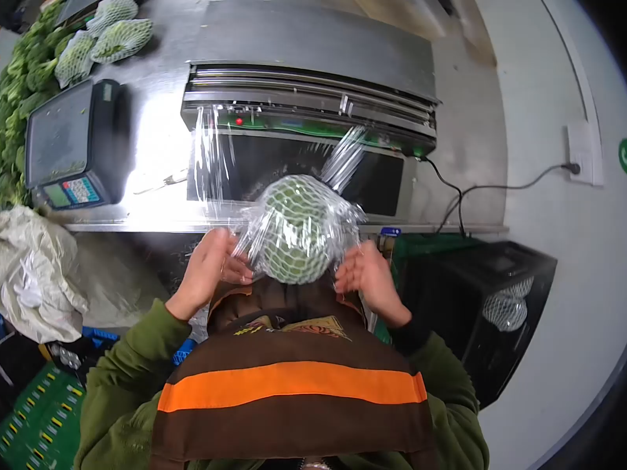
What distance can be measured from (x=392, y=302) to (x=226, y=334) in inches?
9.56

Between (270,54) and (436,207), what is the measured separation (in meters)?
0.596

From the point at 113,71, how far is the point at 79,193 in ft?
1.218

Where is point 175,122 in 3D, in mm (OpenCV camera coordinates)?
(-333, -278, 471)

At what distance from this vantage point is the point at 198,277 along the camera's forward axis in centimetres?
29.3

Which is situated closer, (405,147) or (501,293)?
(405,147)

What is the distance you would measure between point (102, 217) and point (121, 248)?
327 millimetres

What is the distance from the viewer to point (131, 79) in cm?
41.1

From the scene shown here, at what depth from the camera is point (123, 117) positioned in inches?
17.20

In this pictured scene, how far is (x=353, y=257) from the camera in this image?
0.415 meters

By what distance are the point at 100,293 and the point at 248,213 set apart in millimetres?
651

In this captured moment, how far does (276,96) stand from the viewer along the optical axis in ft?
1.147

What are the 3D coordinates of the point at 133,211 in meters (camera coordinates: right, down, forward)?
(-0.467, -0.059, 0.497)

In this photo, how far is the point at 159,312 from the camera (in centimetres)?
27.0

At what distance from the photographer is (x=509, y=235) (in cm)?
69.7

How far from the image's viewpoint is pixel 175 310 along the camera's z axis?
0.283 meters

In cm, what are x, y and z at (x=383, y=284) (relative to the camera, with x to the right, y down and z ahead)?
(10.7, 7.5, 35.1)

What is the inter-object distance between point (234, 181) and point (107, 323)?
2.451 ft

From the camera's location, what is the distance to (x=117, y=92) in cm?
39.1
